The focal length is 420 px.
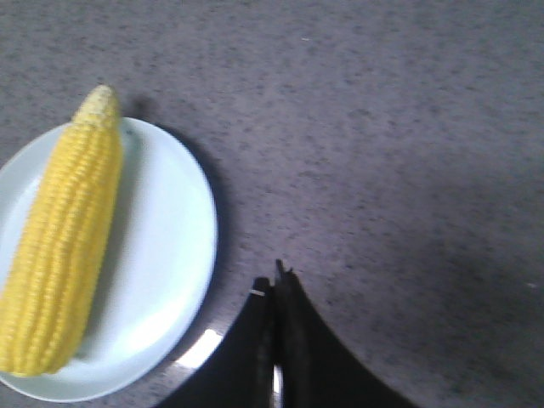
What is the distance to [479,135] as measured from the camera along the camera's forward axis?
25.6cm

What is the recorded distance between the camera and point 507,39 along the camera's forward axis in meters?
0.267

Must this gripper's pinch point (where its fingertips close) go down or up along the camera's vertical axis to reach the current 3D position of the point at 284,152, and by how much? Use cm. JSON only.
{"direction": "up", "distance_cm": 6.0}

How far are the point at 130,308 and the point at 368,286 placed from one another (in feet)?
0.499

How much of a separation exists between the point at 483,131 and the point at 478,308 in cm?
10.5

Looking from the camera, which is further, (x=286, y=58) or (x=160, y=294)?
(x=286, y=58)

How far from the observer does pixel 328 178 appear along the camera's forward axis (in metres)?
0.270

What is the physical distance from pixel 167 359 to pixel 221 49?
21.8 centimetres

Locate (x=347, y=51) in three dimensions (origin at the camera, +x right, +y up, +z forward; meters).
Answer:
(0.053, 0.098, 0.289)

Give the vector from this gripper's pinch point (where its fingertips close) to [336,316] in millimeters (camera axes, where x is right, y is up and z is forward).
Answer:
(37, -41, 133)

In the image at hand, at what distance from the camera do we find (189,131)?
0.300 metres

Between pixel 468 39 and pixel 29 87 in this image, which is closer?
pixel 468 39

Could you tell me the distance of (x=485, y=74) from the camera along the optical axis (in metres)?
0.265

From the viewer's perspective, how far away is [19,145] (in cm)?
32.9

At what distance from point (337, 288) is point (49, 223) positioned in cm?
17.7

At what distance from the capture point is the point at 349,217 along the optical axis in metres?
0.261

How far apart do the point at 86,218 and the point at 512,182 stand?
0.255 meters

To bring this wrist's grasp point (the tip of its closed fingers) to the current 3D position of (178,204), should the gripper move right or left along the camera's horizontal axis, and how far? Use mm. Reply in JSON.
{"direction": "left", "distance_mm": 64}

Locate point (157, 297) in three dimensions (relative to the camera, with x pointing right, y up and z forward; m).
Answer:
(-0.072, -0.067, 0.272)

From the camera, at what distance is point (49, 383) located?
26.1 cm

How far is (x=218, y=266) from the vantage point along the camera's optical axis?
0.893 feet

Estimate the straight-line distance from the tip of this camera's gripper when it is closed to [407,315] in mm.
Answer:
151

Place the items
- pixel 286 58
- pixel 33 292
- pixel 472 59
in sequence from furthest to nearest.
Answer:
pixel 286 58, pixel 472 59, pixel 33 292

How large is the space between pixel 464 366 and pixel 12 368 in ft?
0.806

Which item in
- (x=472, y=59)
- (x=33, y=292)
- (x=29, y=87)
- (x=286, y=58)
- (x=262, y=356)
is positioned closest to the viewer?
(x=262, y=356)

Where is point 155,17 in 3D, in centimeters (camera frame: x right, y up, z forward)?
(-8.9, 13.9, 33.1)

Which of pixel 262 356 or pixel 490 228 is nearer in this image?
pixel 262 356
